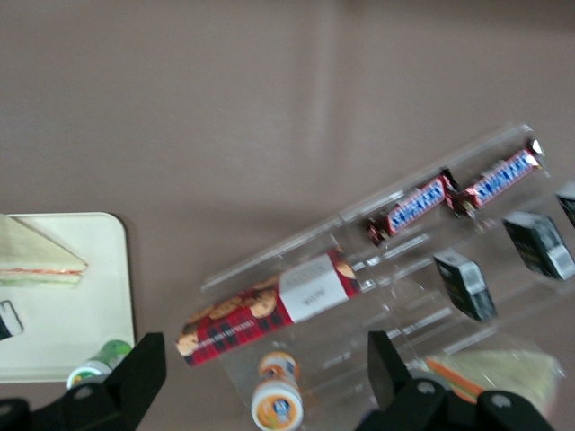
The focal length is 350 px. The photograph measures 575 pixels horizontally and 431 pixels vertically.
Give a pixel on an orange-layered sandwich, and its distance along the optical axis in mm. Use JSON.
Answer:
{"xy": [485, 370], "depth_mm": 348}

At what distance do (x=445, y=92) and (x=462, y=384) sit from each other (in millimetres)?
384

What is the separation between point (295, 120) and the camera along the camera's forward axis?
50.4cm

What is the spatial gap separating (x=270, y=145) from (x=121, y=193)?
0.24 metres

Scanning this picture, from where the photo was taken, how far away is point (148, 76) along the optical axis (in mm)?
499

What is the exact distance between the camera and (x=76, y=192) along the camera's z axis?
51.9cm

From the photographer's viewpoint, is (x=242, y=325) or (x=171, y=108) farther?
(x=171, y=108)

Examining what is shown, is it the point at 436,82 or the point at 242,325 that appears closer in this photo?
the point at 242,325

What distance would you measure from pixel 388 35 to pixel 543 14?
0.22 m

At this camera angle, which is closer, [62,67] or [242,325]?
[242,325]

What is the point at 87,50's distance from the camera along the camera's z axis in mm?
495

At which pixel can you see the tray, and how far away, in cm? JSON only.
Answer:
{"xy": [85, 310], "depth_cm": 53.8}

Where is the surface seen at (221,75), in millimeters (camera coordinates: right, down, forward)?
(-101, -202, 497)

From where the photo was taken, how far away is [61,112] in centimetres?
50.6

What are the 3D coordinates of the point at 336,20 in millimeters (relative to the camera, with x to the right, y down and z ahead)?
(64, -277, 486)

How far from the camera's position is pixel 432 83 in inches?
19.48

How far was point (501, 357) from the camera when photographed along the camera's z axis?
37.2 cm

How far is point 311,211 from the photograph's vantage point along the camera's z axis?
1.700 ft

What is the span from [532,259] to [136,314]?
0.56m
